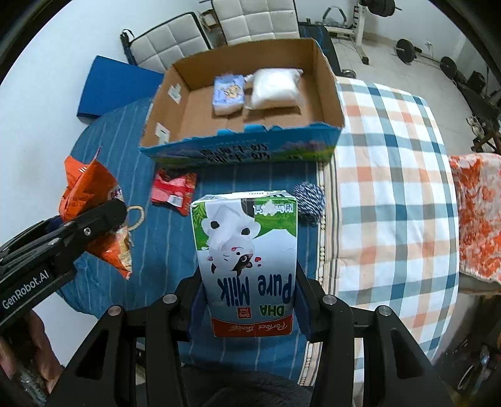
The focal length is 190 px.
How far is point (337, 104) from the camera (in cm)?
23.0
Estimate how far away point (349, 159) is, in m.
0.305
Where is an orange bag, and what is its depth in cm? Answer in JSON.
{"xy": [94, 200], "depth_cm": 11.5}
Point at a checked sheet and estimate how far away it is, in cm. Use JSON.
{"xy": [391, 175], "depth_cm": 27.9}
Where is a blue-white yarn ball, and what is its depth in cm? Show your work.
Position in the image: (308, 195)
Opposite edges: (303, 181), (318, 222)
Apparent size = sqrt((318 - 303)**2 + (222 - 181)**2) = 44 px
Real size ~ 6.6 cm
Depth = focal length * real size / apparent size = 190 * 6.6 / 44 = 28.5 cm
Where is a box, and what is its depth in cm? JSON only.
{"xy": [328, 87], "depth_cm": 25.8}
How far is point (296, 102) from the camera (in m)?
0.311
